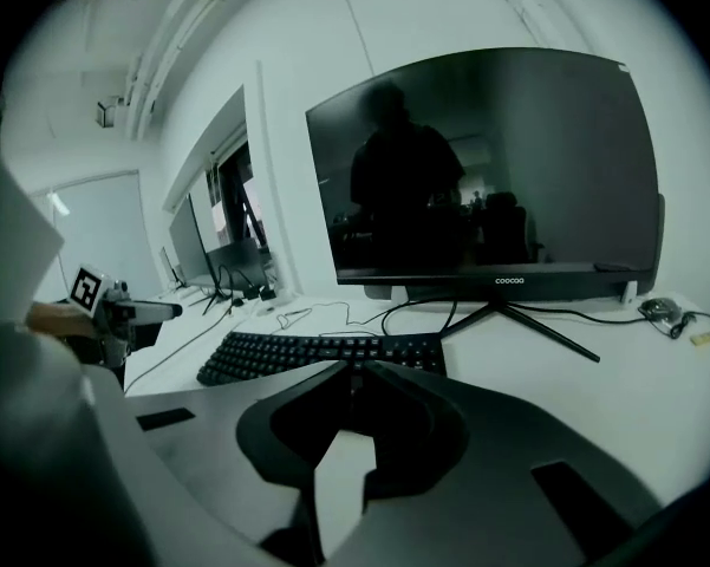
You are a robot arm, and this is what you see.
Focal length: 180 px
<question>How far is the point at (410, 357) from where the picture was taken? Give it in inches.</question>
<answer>Looks like 9.0 inches.</answer>
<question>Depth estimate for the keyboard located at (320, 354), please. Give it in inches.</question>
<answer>10.3 inches or so.</answer>
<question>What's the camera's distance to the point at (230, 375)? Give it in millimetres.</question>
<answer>The point at (230, 375) sits about 244 millimetres away.</answer>
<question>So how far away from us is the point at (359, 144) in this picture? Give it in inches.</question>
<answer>9.9 inches or so.</answer>
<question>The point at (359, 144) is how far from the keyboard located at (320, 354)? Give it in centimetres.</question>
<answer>It comes to 34.5 centimetres.</answer>
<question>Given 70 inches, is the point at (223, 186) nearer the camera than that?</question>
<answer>Yes</answer>
